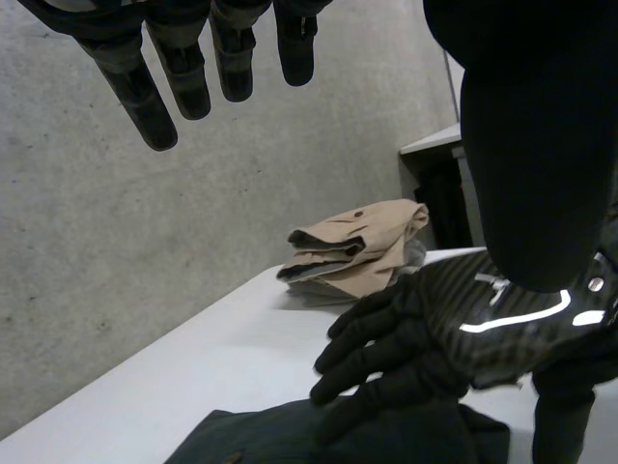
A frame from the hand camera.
1. Please report how much more distance separates the camera from the surface at [146, 202] than from the surface at [13, 99]. In cm, please. Format: JSON
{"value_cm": 15.8}
2. depth check: the surface at [219, 251] vs the surface at [341, 45], which is farther
Format: JSON
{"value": "surface at [341, 45]"}
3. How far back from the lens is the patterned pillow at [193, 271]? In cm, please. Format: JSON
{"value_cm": null}
4. distance camera the dark cloth at [281, 435]
In cm, please. Format: JSON
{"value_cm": 35.1}
